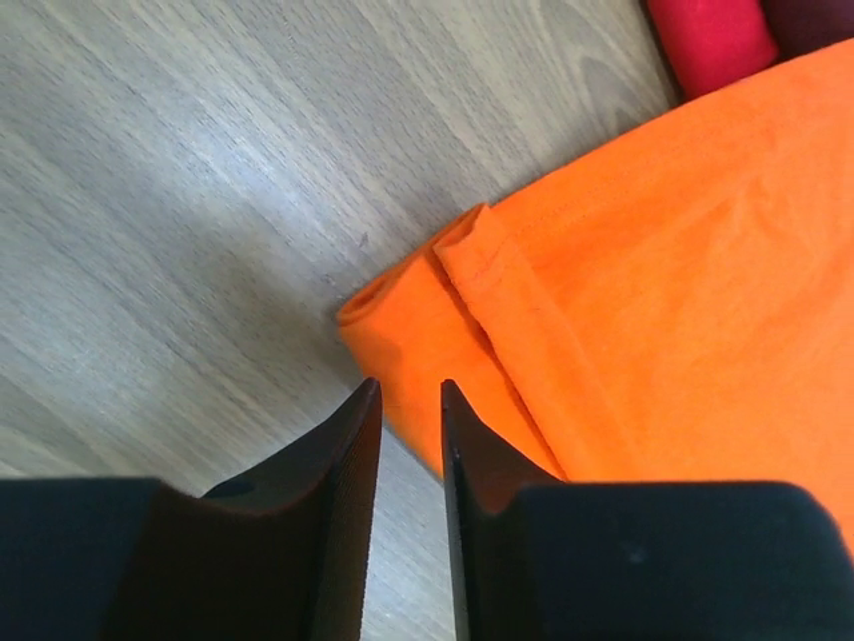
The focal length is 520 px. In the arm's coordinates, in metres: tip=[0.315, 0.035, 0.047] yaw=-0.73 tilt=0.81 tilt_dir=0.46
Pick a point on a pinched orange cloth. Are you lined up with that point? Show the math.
Pinched orange cloth: at (642, 317)
Going straight down, the gripper lands at: (382, 374)
Offset right in the picture ≈ 0.108 m
Offset up in the picture ≈ 0.014 m
Picture right, in the arm's axes = (cos(yaw), sin(yaw)) = (cos(-0.73), sin(-0.73)) = (0.745, -0.667)
Picture up, in the arm's axes = (-sin(yaw), cos(yaw)) = (0.667, 0.745)
Move = offset right × picture right + offset up × picture up = 0.108 × (0.745, -0.667) + 0.014 × (0.667, 0.745) = (0.090, -0.062) m
New position = tip + move = (0.315, 0.035) + (0.090, -0.062) = (0.405, -0.027) m
Distance to move = √(0.090² + (-0.062)²) = 0.109 m
Lined up (within 0.02 m)? 0.109 ≥ 0.02, so no
